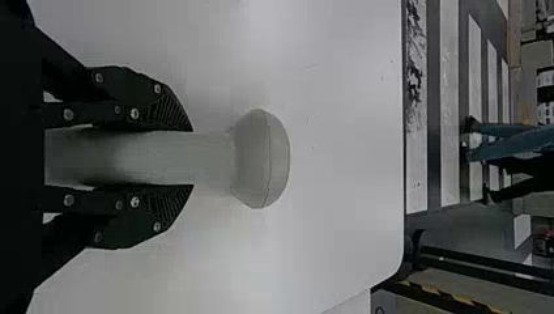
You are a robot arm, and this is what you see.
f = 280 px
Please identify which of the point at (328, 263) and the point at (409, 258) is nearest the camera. point at (328, 263)
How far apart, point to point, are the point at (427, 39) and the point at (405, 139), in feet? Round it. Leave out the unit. 3
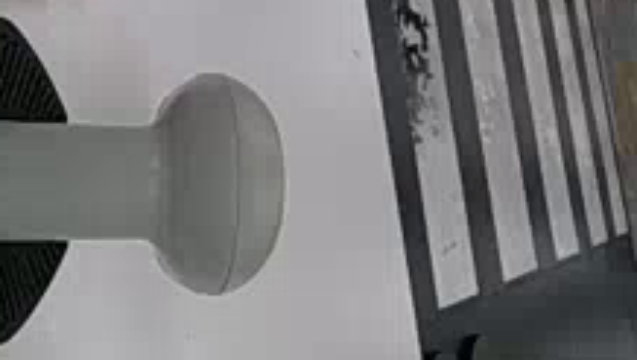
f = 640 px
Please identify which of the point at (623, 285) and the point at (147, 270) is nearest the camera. point at (147, 270)
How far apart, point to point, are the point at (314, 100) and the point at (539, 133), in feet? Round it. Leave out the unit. 12
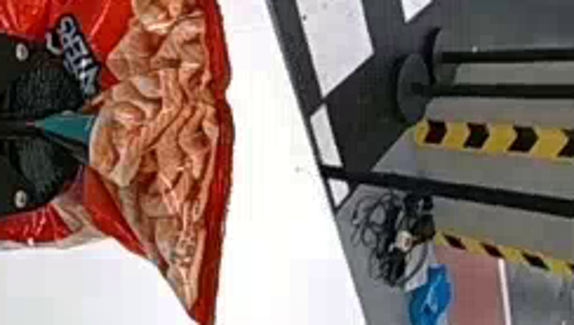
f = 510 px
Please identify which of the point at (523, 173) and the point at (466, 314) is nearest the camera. point at (523, 173)
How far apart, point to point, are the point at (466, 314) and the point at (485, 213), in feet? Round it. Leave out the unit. 4
